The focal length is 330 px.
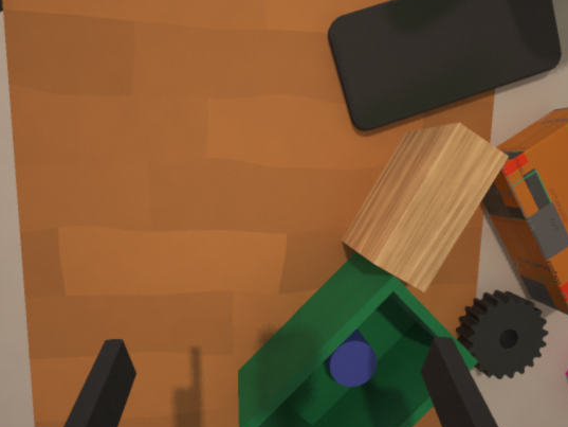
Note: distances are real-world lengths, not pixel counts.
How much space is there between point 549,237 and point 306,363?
164mm

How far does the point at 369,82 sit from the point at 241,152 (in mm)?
88

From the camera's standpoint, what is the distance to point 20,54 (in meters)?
0.176

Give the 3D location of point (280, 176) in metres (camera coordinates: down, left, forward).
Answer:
(-0.024, 0.003, 0.208)

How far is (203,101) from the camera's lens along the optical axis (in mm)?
194

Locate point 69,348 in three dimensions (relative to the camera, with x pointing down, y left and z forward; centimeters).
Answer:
(8.4, 13.5, 20.4)

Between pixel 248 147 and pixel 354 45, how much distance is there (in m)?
0.087

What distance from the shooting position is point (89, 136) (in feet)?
0.615

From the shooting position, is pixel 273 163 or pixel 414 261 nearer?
pixel 414 261

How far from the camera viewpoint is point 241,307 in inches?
8.55

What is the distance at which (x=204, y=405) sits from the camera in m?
0.223

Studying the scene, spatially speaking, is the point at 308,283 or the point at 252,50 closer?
the point at 252,50

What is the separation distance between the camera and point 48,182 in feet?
0.616

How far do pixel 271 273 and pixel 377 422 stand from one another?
0.105 metres

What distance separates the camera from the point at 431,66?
204 mm

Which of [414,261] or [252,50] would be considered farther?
[252,50]

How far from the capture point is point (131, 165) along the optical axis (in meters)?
0.194
